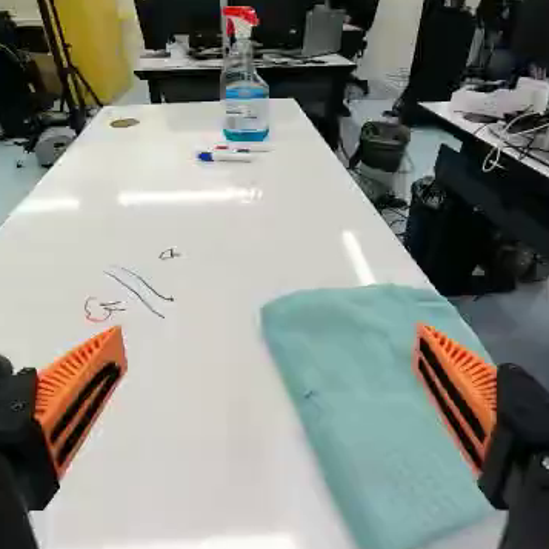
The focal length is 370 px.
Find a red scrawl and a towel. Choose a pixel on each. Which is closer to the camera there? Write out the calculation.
Red scrawl: pixel (102, 309), depth ≈ 42.4 cm
Towel: pixel (366, 425), depth ≈ 29.1 cm
Comparison: 29.1 < 42.4
Answer: towel
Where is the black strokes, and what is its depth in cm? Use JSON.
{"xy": [139, 291], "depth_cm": 45.1}
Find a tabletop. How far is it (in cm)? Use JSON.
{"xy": [159, 425], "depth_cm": 31.0}
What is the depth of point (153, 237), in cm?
54.8
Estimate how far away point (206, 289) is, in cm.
45.2
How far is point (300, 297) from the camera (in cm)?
40.6
